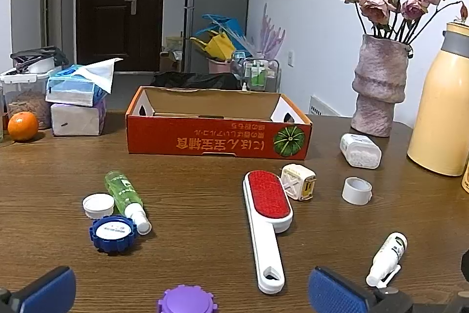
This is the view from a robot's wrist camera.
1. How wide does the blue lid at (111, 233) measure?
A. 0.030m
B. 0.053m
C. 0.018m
B. 0.053m
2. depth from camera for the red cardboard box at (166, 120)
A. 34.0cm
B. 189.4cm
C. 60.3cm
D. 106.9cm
C. 60.3cm
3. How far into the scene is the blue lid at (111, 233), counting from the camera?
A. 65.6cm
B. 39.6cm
B. 39.6cm
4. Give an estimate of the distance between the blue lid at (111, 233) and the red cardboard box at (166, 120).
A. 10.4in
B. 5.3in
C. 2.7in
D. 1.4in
A. 10.4in
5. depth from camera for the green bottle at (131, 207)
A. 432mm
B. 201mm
A. 432mm
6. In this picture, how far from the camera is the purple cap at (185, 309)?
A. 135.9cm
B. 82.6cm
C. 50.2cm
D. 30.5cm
D. 30.5cm
